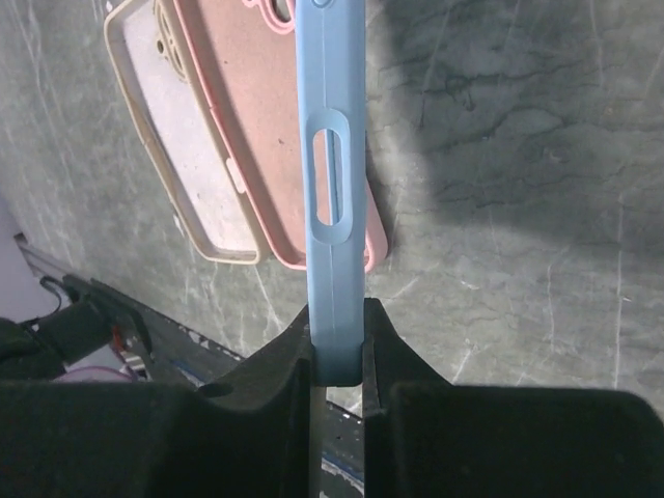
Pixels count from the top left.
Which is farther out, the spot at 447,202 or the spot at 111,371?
spot at 111,371
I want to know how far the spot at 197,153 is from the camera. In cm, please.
26.7
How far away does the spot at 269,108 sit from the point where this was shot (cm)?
21.0
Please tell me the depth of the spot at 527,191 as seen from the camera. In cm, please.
14.8
